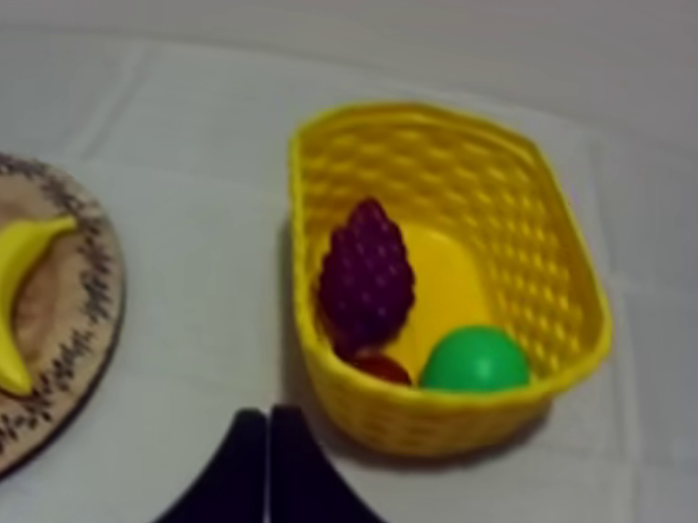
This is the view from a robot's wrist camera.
Could you check which is nearer to the camera, the green round fruit at (475,363) or pixel (87,162)?
Answer: The green round fruit at (475,363).
distance from camera to the basket at (580,290)?
Answer: Around 0.37 m.
Determine the additional camera distance of pixel (448,250) over the banana at (2,298).
Answer: Around 0.12 m.
